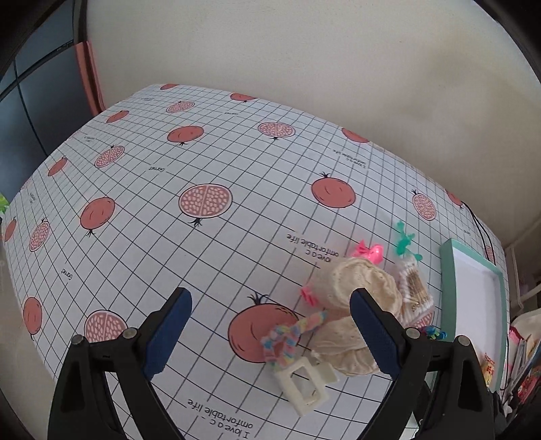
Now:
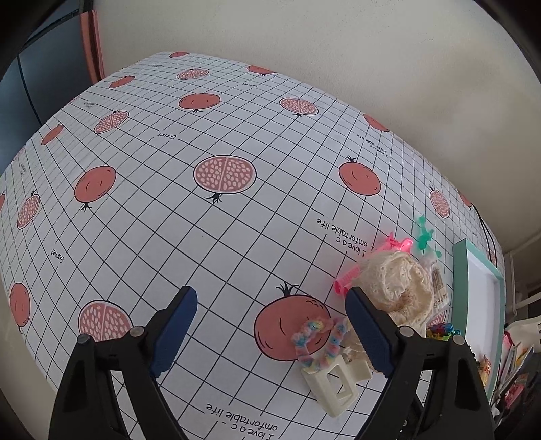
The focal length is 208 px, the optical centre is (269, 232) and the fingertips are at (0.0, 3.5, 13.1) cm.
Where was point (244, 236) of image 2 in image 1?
[220, 253]
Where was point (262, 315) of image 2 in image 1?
[235, 321]
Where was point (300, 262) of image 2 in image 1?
[270, 274]
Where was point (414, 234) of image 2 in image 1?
[391, 240]
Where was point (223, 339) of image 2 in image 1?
[202, 342]
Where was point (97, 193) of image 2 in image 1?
[100, 221]
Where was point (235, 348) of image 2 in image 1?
[212, 350]
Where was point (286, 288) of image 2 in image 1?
[257, 297]
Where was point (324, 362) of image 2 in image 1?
[283, 363]
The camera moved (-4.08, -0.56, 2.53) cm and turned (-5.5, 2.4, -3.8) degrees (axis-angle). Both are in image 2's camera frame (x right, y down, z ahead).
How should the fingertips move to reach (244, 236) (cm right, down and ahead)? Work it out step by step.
Match in image 1: (220, 253)
Lens distortion: small
Corrected for the turn = (220, 253) rotated by (5.5, -2.4, 3.8) degrees = (210, 229)
Parallax in x = 210 − 244 = -34 px
Pixels from centre = 210 − 269 = -59 px
Depth = (focal length × move right − pixels from centre × move ahead) ÷ parallax = (208 × (-4.08) − (-59) × 2.53) ÷ (-34) = (-848.64 − (-149.27)) ÷ (-34) = -699.37 ÷ (-34) = 20.6 cm
Right of the camera = (x − centre x) × depth ÷ focal length = (244 − 269) × 20.6 ÷ 208 = -2.5 cm
Down from the camera = (y − centre y) × depth ÷ focal length = (236 − 232) × 20.6 ÷ 208 = 0.4 cm
From the fingertips = (right, down, depth) − fingertips = (-2.5, 0.4, 20.6) − (0.0, 3.5, 13.1) = (-2.5, -3.1, 7.5) cm
Between the fingers? no
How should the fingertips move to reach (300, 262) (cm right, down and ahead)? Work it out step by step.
Match in image 1: (270, 274)
Lens distortion: small
Corrected for the turn = (270, 274) rotated by (5.5, -2.4, 3.8) degrees = (259, 253)
Parallax in x = 259 − 300 = -41 px
Pixels from centre = 259 − 269 = -10 px
Depth = (focal length × move right − pixels from centre × move ahead) ÷ parallax = (208 × (-4.08) − (-10) × 2.53) ÷ (-41) = (-848.64 − (-25.3)) ÷ (-41) = -823.34 ÷ (-41) = 20.1 cm
Right of the camera = (x − centre x) × depth ÷ focal length = (300 − 269) × 20.1 ÷ 208 = 3.0 cm
Down from the camera = (y − centre y) × depth ÷ focal length = (262 − 232) × 20.1 ÷ 208 = 2.9 cm
From the fingertips = (right, down, depth) − fingertips = (3.0, 2.9, 20.1) − (0.0, 3.5, 13.1) = (3.0, -0.6, 7.0) cm
Between the fingers? no
